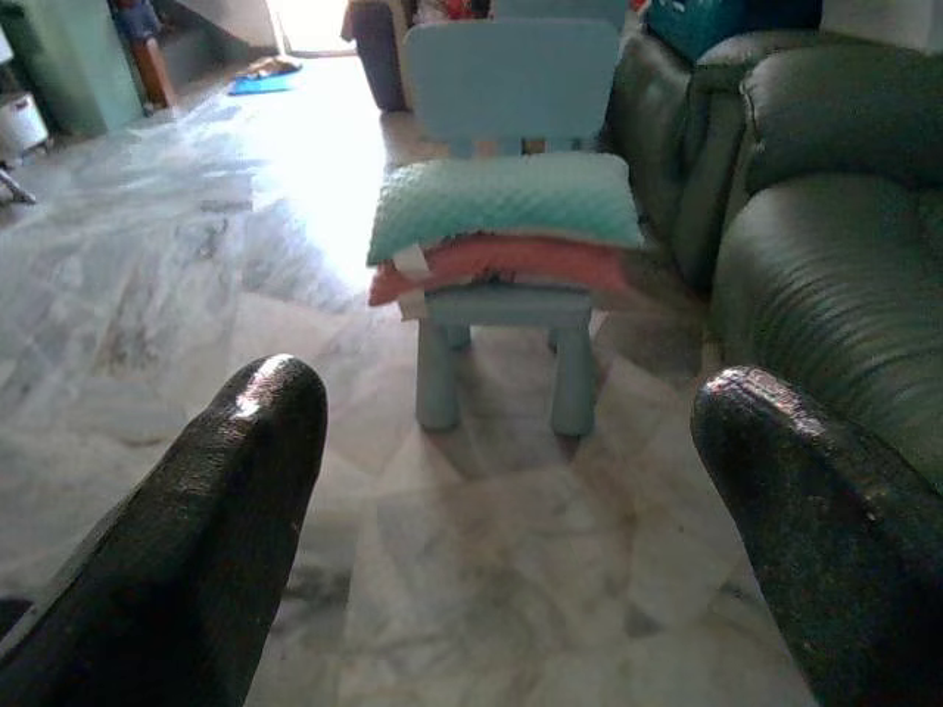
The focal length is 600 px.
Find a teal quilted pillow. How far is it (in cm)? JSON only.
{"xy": [568, 195], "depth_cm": 91.7}
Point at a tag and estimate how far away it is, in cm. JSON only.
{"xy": [410, 264], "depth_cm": 93.8}
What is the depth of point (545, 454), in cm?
111.9
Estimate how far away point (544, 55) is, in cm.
102.4
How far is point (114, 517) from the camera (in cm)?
6.3
